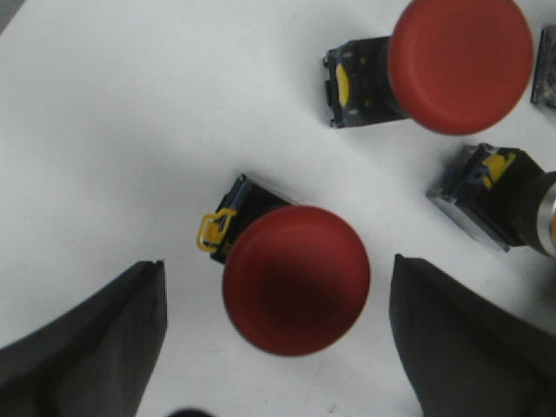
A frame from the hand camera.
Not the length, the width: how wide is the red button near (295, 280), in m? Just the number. 0.04
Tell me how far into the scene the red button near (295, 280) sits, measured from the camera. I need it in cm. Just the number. 11
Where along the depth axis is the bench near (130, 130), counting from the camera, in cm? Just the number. 17
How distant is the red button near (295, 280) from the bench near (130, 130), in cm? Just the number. 10
